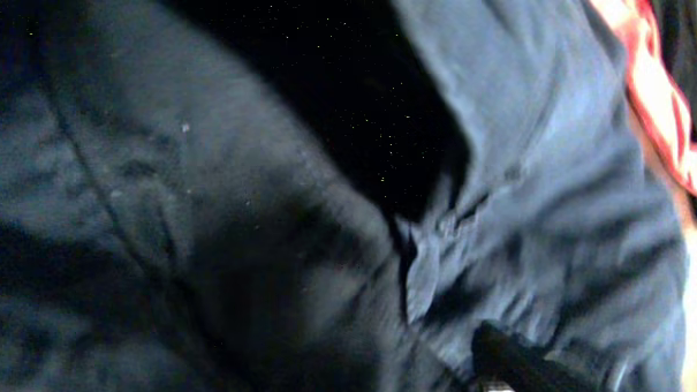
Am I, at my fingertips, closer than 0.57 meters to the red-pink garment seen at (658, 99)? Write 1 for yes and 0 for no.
1
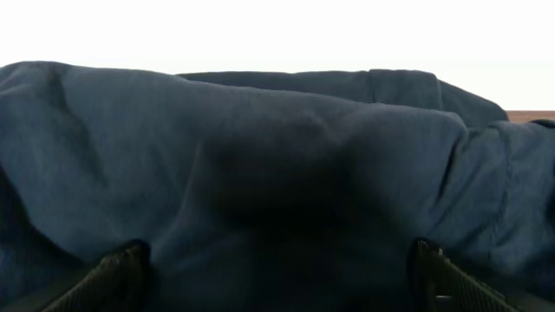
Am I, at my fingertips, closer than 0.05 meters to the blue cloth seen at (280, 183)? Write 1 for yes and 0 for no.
1
